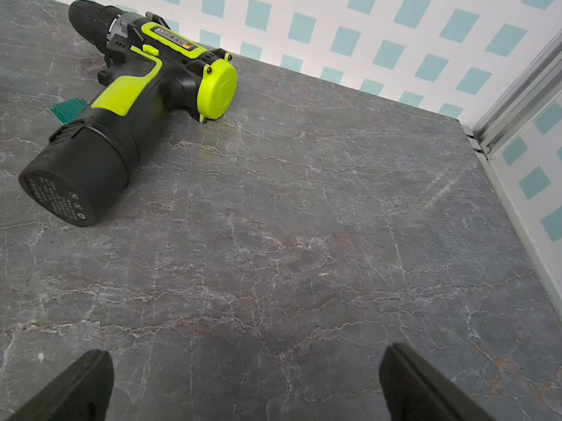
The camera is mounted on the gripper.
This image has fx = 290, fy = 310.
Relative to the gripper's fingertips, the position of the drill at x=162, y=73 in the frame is higher.
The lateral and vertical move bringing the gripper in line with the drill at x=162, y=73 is 7.4 centimetres left and 7.2 centimetres up.
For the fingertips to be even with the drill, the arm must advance 20.4 centimetres.
